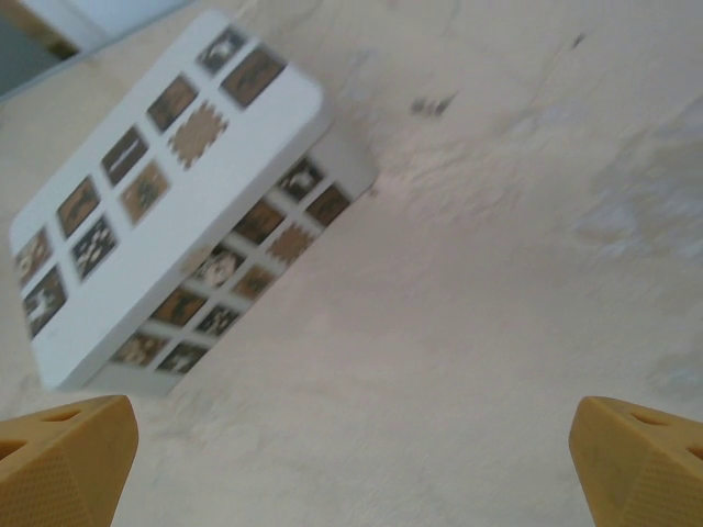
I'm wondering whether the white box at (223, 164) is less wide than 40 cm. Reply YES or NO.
YES
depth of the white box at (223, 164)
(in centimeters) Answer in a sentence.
The white box at (223, 164) lies at roughly 25.4 cm from the camera.
